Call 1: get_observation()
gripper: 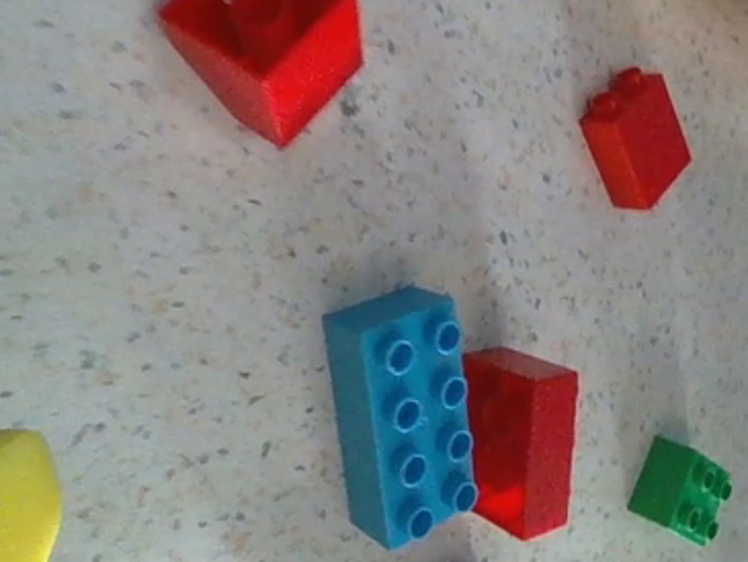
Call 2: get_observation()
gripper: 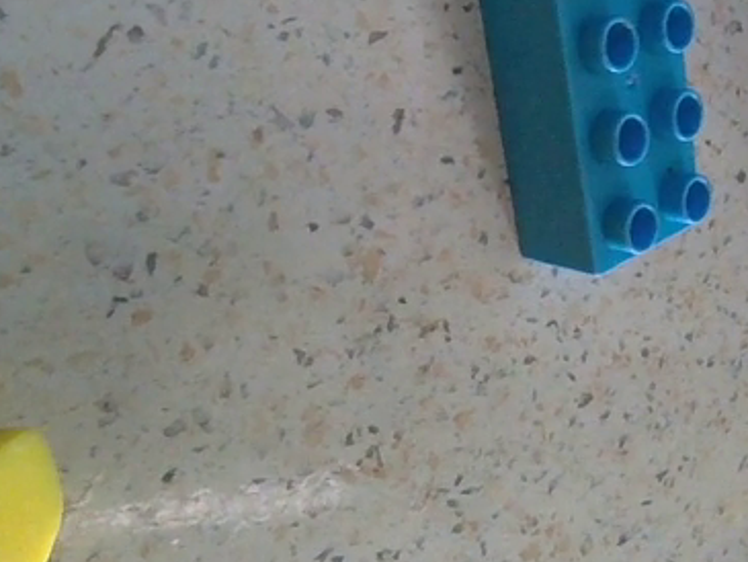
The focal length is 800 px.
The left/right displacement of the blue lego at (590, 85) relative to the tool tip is 2.4 cm right.
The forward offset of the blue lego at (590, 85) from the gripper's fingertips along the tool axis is 6.0 cm.
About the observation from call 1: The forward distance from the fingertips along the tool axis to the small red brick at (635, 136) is 18.3 cm.
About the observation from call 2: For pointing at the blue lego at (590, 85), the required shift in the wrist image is up.
